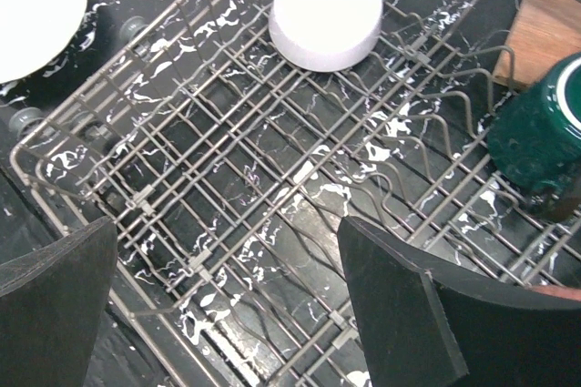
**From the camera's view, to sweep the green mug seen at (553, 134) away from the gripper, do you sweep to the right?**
yes

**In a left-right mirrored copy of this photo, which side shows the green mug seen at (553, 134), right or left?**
left

